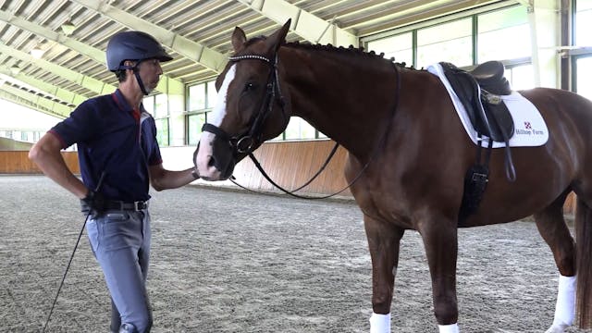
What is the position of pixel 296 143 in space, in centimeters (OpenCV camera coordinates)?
(1, -57, 1210)

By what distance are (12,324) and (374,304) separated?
2.28 metres

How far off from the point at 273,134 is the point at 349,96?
0.40 metres

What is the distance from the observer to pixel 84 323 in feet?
10.1

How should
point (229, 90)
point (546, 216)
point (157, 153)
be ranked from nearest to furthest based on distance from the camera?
point (229, 90) → point (157, 153) → point (546, 216)

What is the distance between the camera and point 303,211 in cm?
902

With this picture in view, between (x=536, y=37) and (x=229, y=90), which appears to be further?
(x=536, y=37)

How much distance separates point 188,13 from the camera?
15.6m

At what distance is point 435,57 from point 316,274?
9.25 m

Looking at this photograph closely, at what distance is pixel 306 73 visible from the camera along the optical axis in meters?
2.14

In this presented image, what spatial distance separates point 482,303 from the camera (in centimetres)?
348

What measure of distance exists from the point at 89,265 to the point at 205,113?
16685 mm

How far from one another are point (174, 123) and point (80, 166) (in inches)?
854

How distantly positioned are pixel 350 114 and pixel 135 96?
3.11 ft

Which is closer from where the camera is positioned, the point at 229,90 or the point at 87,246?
the point at 229,90

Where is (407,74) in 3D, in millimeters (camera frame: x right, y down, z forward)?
(544, -449, 2354)

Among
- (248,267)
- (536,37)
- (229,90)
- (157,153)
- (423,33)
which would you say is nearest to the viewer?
(229,90)

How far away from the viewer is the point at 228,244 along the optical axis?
5.70m

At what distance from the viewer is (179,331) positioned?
2.97 meters

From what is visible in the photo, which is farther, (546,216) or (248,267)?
(248,267)

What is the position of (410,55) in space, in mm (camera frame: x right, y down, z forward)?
(3041, -2942, 12844)

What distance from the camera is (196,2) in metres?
14.6

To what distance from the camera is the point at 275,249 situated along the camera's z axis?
543 centimetres
